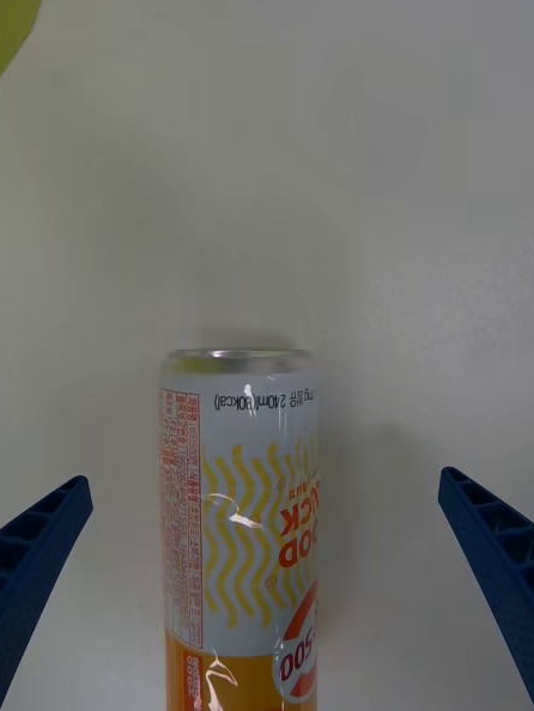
### Tell me the distance from the viewpoint to the can at (241, 528).
A. 0.135 metres
B. 0.190 metres
C. 0.375 metres
D. 0.267 metres
A

### What's the camera's distance to the spot at pixel (102, 555)?
A. 0.396 metres
B. 0.094 metres
C. 0.192 metres
D. 0.813 metres
C

### Depth reading at the spot at pixel (190, 87)?
A. 0.067 metres
B. 0.289 metres
C. 0.177 metres
D. 0.109 metres
C

### Need depth of the spot at pixel (119, 139) from the camera.
A. 0.371 metres
B. 0.182 metres
B

### How far from the spot at pixel (190, 87) is the can at (241, 528)?
A. 0.231 metres
B. 0.159 metres
B

